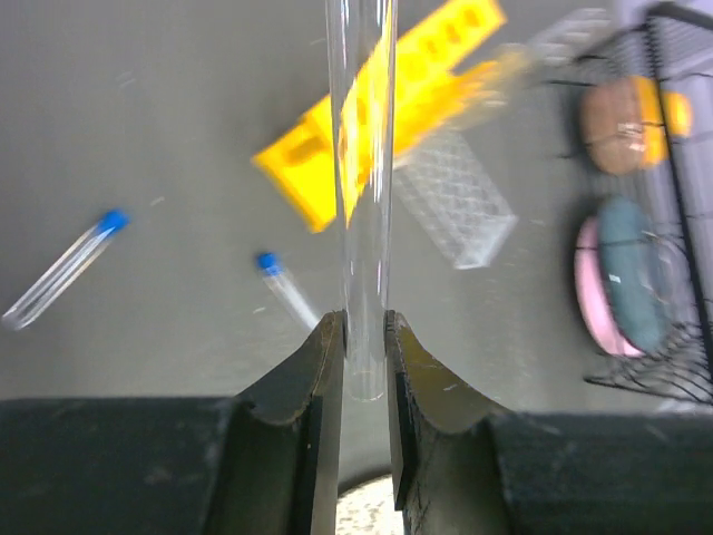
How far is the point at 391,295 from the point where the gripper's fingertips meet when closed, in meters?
0.257

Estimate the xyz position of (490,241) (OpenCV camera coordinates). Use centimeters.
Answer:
(14.4, -3.0, 48.8)

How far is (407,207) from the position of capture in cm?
42.6

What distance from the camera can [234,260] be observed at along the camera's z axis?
32.8 centimetres

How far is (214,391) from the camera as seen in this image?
310mm

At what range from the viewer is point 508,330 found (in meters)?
0.490

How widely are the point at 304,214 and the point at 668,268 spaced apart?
52.3cm

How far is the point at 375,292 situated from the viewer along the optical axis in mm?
124

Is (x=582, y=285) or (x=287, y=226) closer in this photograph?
(x=287, y=226)

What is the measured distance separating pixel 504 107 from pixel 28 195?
19.08 inches

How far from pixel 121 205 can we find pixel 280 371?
0.252 m

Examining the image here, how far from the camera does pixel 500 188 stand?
508mm

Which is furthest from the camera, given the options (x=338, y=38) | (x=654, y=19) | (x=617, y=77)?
(x=617, y=77)

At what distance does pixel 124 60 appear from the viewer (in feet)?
0.984

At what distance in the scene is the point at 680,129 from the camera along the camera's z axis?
55.6 cm

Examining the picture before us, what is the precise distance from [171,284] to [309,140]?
141 mm

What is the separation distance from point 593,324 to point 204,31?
0.510 meters

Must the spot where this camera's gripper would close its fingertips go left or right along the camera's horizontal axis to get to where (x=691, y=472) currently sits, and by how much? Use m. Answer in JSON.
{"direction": "right", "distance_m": 0.022}

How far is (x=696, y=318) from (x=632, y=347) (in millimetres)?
112

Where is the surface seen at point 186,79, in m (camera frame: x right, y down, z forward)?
(-0.131, -0.141, 0.322)

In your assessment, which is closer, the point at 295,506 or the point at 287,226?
the point at 295,506

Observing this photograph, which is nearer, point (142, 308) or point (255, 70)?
point (142, 308)

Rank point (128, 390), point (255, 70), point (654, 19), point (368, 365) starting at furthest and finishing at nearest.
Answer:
point (654, 19) → point (255, 70) → point (128, 390) → point (368, 365)

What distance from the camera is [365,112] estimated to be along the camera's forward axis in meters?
0.096

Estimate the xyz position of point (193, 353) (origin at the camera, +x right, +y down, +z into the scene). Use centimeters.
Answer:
(-11.9, 6.0, 30.5)

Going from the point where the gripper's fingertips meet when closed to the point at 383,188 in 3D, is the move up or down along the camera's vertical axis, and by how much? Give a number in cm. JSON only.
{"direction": "up", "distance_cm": 3.9}

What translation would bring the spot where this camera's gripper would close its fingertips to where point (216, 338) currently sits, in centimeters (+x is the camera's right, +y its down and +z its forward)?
(-10.6, 3.2, 16.5)
